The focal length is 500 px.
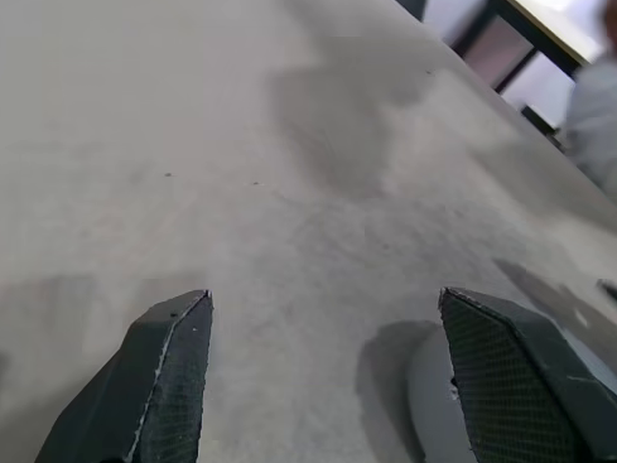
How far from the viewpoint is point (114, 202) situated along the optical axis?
0.160 meters

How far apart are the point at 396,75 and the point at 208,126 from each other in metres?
0.251

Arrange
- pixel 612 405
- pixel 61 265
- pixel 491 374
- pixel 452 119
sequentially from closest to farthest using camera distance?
pixel 612 405 < pixel 491 374 < pixel 61 265 < pixel 452 119

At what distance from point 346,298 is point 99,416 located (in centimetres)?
13.3

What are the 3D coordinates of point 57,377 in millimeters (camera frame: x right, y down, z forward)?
(-59, 35, 111)

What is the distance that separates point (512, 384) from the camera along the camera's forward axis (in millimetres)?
76

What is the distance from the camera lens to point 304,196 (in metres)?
0.224

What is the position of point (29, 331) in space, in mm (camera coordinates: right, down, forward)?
(-68, 24, 116)

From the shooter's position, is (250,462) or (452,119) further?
(452,119)

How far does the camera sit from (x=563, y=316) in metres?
0.277

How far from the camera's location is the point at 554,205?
0.418 metres

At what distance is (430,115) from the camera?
40.4 cm

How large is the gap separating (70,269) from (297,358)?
0.073 metres

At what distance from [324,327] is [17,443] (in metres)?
0.100

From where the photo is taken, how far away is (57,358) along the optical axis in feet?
0.376

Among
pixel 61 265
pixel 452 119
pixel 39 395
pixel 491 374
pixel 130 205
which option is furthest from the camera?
pixel 452 119

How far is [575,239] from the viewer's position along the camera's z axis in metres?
0.385

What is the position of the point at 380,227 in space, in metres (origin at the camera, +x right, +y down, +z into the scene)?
(0.034, -0.001, 0.240)

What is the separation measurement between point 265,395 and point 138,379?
77 millimetres

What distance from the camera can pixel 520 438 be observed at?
0.073 m

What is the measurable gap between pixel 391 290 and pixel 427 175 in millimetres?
127

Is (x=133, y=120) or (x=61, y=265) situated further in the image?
(x=133, y=120)

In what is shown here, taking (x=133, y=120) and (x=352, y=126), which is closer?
(x=133, y=120)
